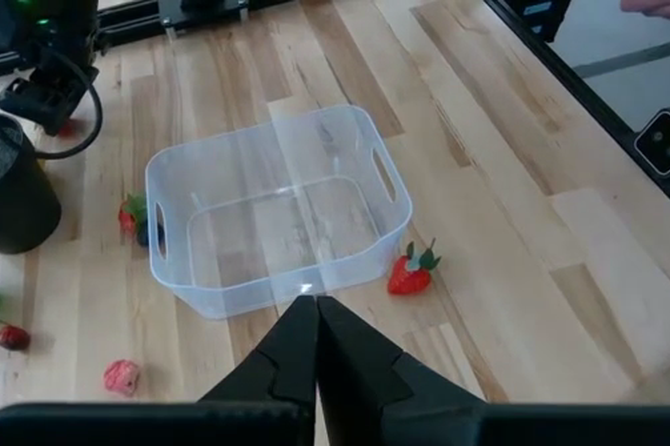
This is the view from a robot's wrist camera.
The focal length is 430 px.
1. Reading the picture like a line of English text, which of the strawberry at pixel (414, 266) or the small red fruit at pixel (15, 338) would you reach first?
the small red fruit
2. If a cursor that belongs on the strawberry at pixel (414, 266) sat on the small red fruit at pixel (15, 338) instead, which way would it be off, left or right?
left
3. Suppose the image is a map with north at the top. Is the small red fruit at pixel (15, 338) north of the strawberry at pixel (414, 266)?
no
